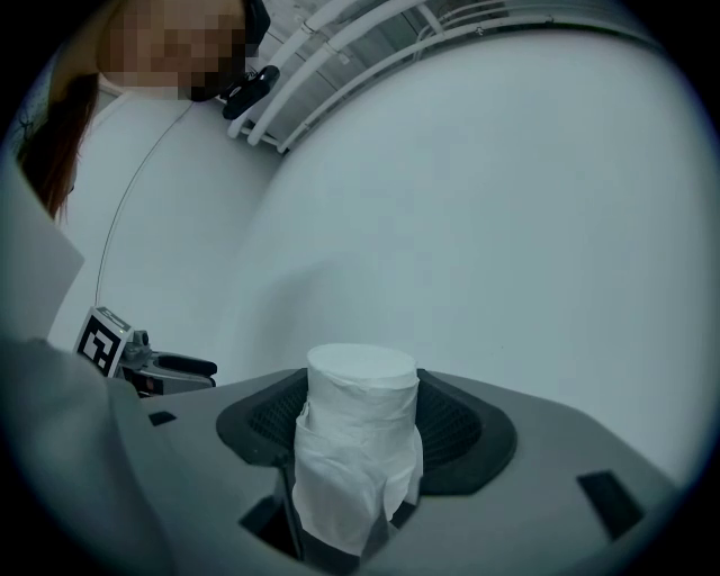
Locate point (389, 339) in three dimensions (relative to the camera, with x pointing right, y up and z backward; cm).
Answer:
(2.9, -5.2, -16.5)

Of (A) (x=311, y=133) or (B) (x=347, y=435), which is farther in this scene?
(A) (x=311, y=133)

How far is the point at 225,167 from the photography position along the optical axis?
2.943 ft

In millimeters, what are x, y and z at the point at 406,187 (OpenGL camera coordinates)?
(64, 140, -212)

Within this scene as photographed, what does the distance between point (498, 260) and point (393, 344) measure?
12.4 cm

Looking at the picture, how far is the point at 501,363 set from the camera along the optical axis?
0.10 m

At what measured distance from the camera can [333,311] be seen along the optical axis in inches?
8.98

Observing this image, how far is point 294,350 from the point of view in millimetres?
260

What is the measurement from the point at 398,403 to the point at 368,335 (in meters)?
0.12

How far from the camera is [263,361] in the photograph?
0.32m

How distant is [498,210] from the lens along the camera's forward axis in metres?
0.13

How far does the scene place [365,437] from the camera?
0.201 feet

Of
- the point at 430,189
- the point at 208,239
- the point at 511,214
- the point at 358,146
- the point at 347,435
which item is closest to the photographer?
the point at 347,435

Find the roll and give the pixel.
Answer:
(358, 450)

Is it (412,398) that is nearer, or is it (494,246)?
(412,398)

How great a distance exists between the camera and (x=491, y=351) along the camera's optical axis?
107 mm

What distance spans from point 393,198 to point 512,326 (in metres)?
0.21

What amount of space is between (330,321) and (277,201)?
0.71 meters
